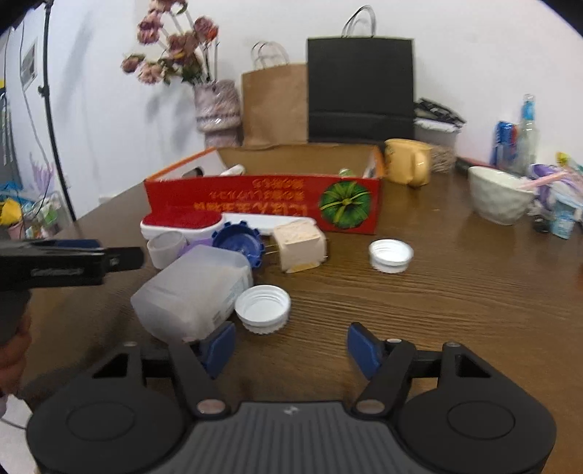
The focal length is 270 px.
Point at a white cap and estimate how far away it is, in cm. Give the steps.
Location: (263, 308)
Endpoints: (235, 312), (290, 306)
Apparent size = √((290 - 235)² + (312 - 306)²) = 55 px
Actual size ≈ 4.1 cm
Depth = focal length · actual size / apparent size = 270 · 4.1 / 55 = 20.1 cm
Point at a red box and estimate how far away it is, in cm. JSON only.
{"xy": [262, 204], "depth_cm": 32.4}
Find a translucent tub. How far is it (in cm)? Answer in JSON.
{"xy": [191, 292], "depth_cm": 18.1}
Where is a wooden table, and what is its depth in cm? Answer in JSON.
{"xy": [456, 310], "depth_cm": 20.3}
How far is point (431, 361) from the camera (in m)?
0.084
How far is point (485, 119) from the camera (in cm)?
51.3
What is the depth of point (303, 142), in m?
0.649
